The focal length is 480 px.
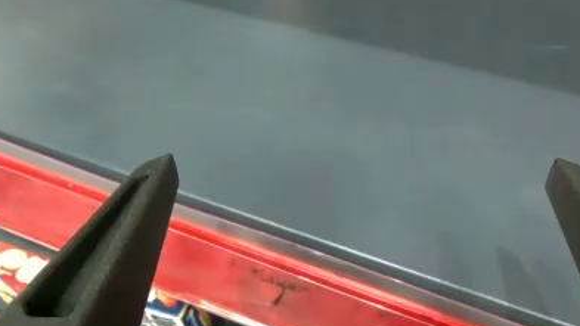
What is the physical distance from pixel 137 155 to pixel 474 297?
16.6cm

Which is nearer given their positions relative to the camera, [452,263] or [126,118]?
[452,263]

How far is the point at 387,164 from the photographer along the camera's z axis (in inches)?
9.12

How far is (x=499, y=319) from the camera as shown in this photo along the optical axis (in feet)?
0.593

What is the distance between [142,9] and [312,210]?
187 mm

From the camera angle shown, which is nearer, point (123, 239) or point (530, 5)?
point (123, 239)

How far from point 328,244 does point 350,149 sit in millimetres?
55

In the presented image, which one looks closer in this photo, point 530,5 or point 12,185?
point 12,185

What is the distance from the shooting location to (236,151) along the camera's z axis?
23.8cm

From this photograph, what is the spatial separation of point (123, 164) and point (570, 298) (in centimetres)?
20.7

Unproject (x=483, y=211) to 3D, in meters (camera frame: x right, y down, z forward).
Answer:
(0.089, 0.022, 0.213)

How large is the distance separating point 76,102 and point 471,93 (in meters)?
0.214

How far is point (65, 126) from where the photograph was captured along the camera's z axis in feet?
0.826

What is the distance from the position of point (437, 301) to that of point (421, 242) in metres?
0.027

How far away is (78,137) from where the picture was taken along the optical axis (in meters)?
0.247

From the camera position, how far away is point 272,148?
0.239 m

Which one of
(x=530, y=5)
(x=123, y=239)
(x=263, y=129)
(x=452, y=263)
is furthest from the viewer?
(x=530, y=5)

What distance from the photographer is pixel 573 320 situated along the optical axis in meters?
0.178

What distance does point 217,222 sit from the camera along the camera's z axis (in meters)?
0.211

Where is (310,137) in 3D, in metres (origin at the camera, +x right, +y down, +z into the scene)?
(0.011, -0.013, 0.243)

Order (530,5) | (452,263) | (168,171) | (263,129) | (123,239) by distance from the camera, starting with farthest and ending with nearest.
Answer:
(530,5) > (263,129) > (452,263) > (168,171) > (123,239)

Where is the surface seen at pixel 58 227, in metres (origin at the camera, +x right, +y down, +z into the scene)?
(-0.103, 0.029, 0.221)

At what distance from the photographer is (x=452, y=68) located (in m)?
0.277
